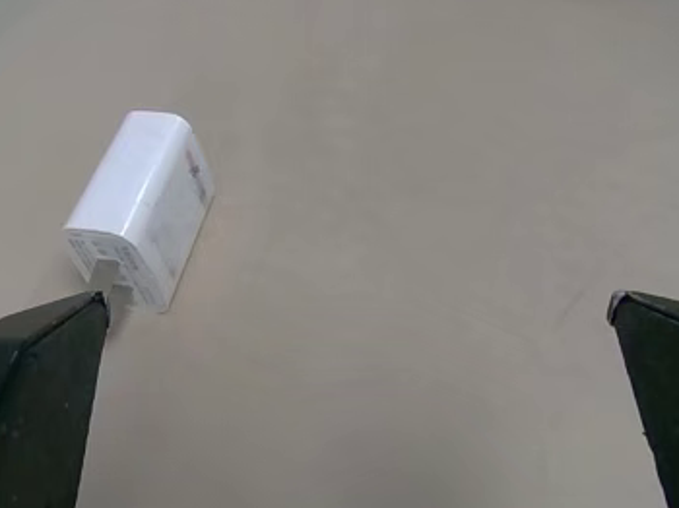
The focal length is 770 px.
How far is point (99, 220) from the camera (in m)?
0.199
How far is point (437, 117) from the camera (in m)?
0.249
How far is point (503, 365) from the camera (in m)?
0.191
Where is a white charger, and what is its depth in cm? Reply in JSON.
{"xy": [140, 210], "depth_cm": 20.2}
